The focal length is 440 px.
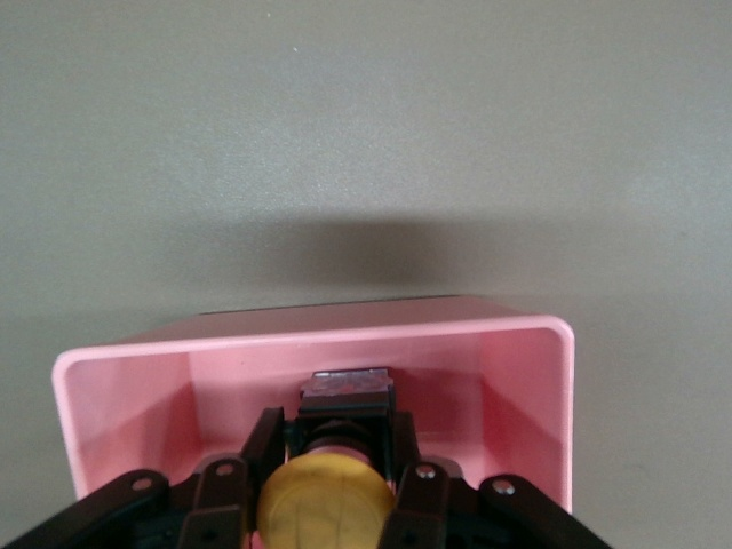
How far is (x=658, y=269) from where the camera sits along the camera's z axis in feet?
0.630

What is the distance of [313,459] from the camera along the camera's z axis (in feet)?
0.375

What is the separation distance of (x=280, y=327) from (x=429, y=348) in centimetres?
7.9

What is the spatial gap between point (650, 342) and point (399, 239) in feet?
0.400

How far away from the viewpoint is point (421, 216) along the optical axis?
0.611 ft

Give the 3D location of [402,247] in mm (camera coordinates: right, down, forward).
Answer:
(14, -12, 188)

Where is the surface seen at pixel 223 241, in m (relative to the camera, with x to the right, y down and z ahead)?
(-0.061, -0.014, 0.186)

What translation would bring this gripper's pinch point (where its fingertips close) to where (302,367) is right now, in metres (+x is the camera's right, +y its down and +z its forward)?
(-0.018, -0.020, 0.027)

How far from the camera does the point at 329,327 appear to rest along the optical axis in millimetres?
130

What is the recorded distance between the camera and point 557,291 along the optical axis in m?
0.192

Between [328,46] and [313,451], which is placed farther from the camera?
[328,46]

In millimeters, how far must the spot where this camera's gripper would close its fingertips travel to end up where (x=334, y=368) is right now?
34

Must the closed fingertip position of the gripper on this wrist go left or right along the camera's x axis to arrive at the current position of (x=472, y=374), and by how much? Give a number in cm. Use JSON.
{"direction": "right", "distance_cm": 5.7}

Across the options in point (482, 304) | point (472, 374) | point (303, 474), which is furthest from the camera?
point (472, 374)

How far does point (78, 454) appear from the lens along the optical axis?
0.121 m

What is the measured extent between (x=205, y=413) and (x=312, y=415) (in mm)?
73

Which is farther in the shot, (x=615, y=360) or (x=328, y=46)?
(x=615, y=360)

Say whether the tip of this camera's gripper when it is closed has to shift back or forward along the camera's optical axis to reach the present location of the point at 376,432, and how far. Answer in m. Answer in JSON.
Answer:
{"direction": "back", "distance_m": 0.022}

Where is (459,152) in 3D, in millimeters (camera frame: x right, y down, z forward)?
(37, -51, 183)

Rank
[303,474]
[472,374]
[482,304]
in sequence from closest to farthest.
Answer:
[303,474] < [482,304] < [472,374]

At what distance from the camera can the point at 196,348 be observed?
12.3cm

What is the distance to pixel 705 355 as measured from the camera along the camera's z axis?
0.649 ft

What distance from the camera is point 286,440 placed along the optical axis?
0.148 m

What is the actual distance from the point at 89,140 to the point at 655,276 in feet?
0.808

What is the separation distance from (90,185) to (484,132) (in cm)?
16.4

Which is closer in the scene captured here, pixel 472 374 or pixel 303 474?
pixel 303 474

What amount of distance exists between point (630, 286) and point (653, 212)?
0.033 metres
